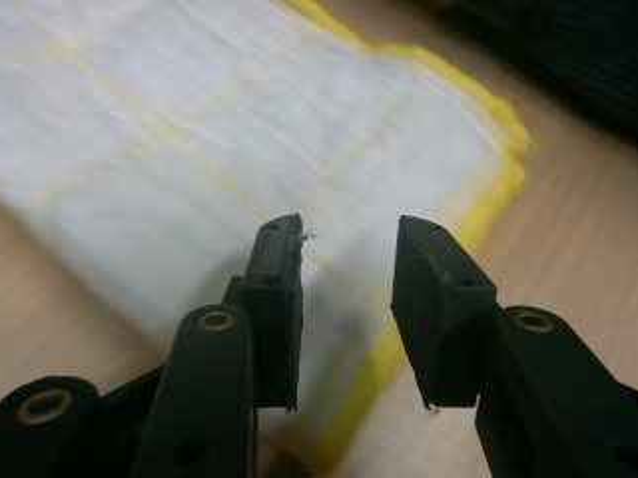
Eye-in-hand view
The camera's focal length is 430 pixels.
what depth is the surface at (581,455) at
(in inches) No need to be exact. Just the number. 2
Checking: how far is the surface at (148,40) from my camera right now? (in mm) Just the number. 157
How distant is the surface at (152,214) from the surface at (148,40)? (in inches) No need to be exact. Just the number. 3
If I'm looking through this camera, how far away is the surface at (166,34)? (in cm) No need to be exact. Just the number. 16
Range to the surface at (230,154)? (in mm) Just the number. 143
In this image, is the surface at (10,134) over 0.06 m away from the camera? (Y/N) Y
